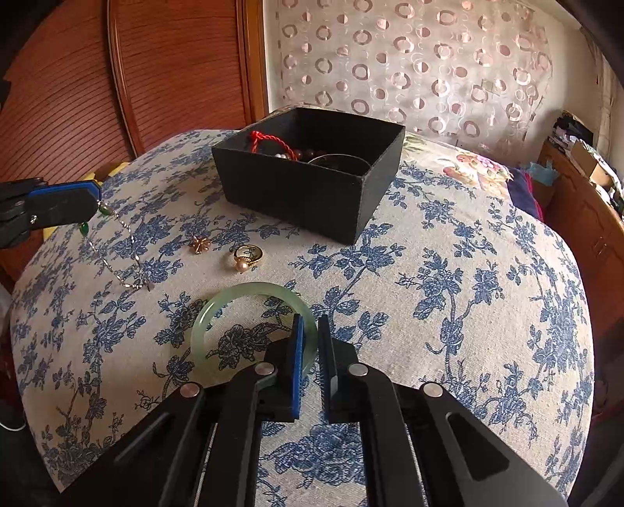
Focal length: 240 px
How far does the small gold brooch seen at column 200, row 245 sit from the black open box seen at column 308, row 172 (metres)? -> 0.098m
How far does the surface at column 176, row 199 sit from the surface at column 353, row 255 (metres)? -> 0.191m
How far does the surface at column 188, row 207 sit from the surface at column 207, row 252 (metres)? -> 0.072m
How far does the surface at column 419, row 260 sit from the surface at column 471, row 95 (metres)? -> 1.970m
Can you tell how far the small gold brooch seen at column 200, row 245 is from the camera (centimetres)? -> 17.0cm
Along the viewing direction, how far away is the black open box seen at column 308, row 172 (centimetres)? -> 13.9cm
